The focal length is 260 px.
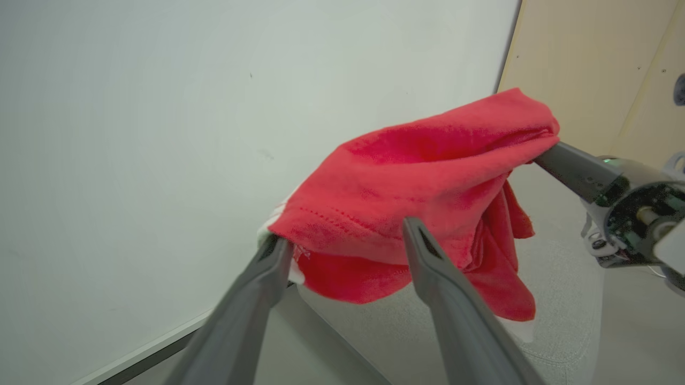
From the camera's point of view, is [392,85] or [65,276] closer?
[65,276]

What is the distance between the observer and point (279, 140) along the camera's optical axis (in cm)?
61.1

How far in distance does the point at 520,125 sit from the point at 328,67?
0.575 m

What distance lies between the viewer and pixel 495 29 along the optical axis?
1.125m

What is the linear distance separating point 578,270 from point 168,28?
798mm

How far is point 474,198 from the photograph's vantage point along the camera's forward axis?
14.4 centimetres

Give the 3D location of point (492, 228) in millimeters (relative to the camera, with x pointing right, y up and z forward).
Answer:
(100, -16, 174)

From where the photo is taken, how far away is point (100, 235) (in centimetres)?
42.8

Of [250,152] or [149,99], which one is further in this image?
[250,152]

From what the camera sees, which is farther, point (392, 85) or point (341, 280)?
point (392, 85)

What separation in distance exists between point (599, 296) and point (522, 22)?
3.749 feet

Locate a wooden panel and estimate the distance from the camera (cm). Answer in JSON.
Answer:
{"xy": [588, 69], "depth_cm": 92.5}

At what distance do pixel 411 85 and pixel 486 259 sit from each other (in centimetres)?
83.8

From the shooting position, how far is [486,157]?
5.51 inches

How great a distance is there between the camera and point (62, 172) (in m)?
0.365

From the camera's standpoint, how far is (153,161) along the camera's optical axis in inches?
17.57

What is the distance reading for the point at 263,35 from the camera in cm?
49.9

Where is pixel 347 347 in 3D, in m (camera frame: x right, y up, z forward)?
(0.008, -0.317, 0.572)
